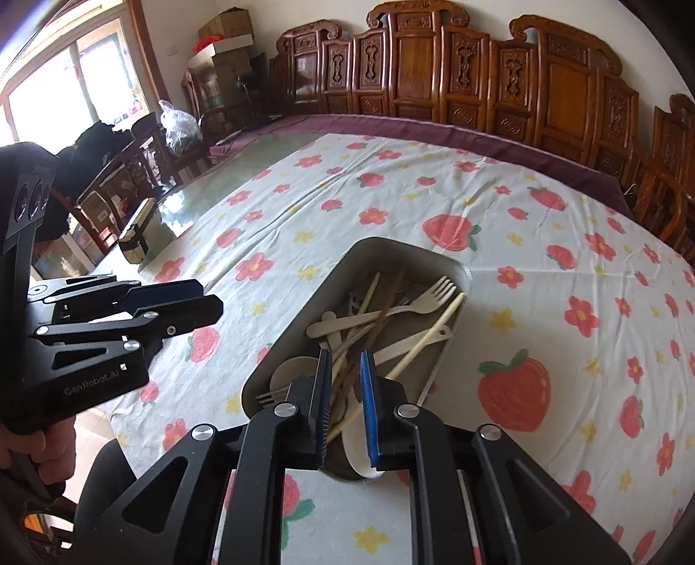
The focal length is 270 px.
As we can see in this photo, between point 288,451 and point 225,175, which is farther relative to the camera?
point 225,175

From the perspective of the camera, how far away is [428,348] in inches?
9.58

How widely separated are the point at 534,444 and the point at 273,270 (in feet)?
1.17

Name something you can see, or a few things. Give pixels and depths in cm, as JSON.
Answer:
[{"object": "dark brown chopstick", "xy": [382, 318], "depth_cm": 24.6}, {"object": "grey metal tray", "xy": [304, 314], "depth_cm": 23.1}]

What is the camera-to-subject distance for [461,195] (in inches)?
15.52

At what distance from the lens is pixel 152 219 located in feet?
1.58

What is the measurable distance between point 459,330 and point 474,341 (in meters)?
0.02

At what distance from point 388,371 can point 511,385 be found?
12.0cm

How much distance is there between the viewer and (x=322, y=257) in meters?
0.34

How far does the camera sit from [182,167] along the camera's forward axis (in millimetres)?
1312

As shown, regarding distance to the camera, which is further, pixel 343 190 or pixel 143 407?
pixel 343 190

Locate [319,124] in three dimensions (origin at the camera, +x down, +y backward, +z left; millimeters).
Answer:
(-841, -1145, 133)

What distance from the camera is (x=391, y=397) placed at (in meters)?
0.09

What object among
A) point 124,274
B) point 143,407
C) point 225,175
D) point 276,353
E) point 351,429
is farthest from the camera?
point 225,175

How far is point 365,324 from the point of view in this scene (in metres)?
0.25

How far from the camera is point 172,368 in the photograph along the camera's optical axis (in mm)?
269

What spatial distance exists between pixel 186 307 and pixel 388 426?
0.12 meters

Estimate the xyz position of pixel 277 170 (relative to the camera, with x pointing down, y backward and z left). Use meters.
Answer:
(-0.287, -0.564, 0.161)
